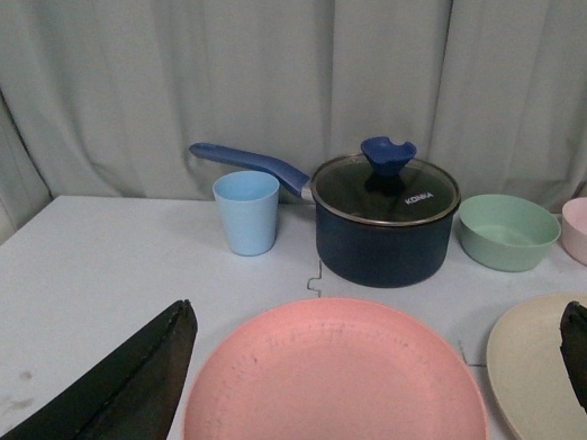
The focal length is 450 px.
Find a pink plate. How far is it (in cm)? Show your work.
Position in the image: (326, 384)
Edge pixels: (192, 385), (476, 385)
Size in pixels = 476 − 192 = 284 px
True size ≈ 22.5 cm
Distance = focal length × true size / size in pixels = 450 × 22.5 / 284 = 35.7 cm
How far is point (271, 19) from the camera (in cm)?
49.3
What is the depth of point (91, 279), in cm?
51.3
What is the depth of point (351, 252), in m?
0.49
